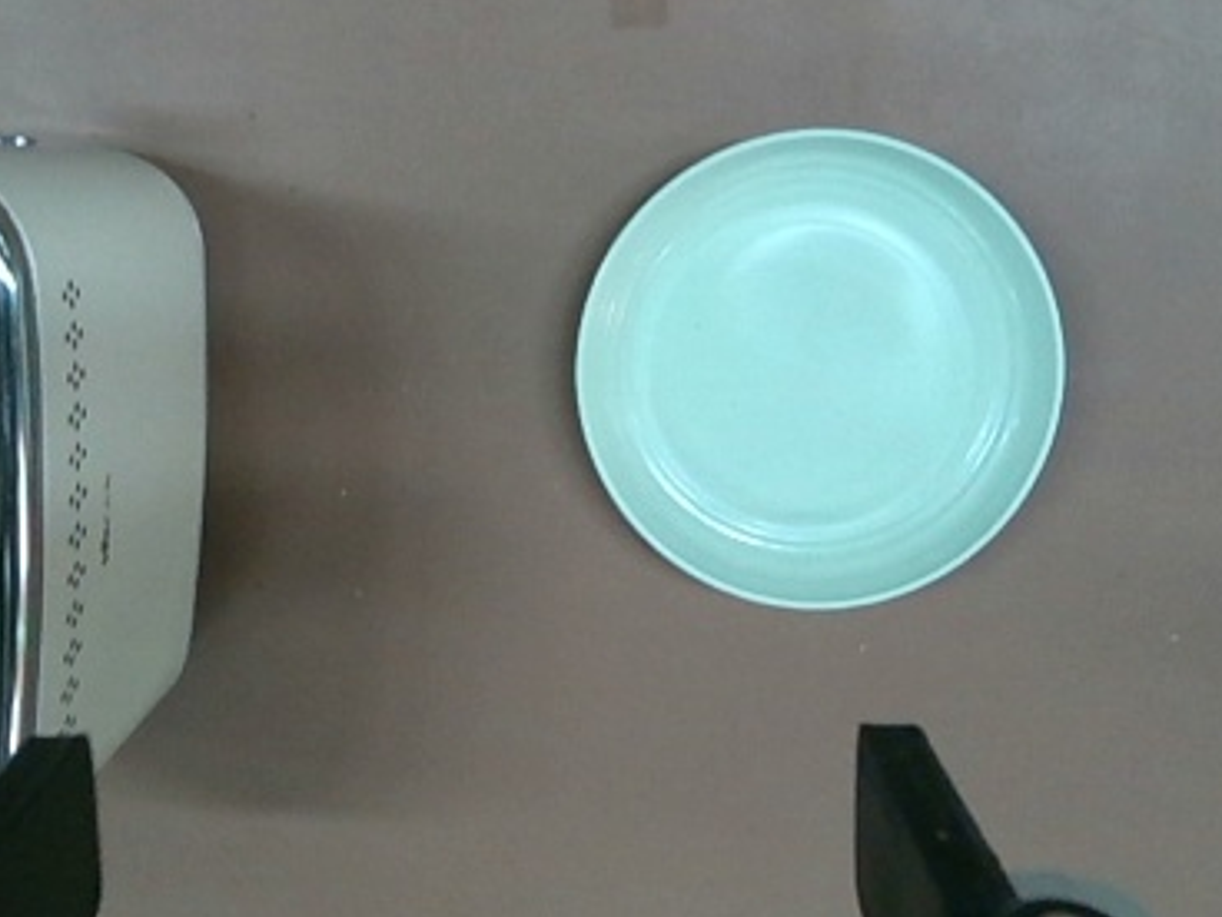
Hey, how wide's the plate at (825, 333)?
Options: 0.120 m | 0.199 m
0.199 m
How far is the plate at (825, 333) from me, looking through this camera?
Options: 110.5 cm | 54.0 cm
54.0 cm
